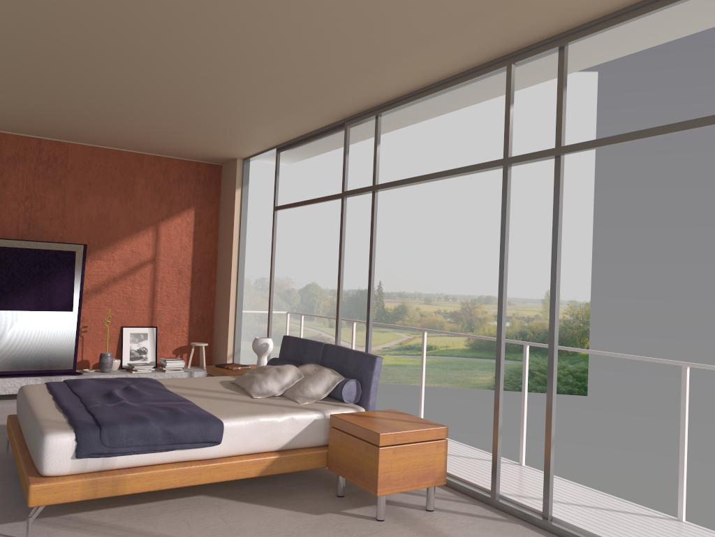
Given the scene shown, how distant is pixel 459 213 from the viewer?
24834 mm

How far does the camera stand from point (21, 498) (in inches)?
159

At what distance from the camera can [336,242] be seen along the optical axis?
83.3 feet

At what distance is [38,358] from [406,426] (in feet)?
16.8

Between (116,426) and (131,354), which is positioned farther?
(131,354)

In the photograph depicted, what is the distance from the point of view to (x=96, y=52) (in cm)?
468

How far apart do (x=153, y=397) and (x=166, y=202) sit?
177 inches

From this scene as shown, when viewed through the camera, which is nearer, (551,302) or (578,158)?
(551,302)

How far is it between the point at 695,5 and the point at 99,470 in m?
4.39

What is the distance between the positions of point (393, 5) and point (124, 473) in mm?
3211

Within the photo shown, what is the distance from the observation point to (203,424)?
13.0 feet

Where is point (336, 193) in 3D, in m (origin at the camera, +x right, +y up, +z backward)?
(-0.88, 3.09, -25.49)

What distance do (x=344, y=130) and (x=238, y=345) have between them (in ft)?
11.7

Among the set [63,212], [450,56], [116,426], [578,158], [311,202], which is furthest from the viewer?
[578,158]

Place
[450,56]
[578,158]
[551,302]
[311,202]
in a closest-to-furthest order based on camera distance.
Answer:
[551,302] < [450,56] < [311,202] < [578,158]

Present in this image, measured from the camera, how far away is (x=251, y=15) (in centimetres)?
391

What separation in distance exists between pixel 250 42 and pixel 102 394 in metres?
2.75

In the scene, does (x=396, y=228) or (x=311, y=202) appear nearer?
(x=311, y=202)

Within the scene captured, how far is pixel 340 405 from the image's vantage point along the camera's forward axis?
4.69 metres

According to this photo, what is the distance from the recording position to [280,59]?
4656 mm

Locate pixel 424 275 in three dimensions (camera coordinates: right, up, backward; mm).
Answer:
(2711, -267, -24914)

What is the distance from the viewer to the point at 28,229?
25.0 ft

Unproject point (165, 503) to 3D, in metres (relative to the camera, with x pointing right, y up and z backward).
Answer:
(-1.26, -1.54, -4.06)
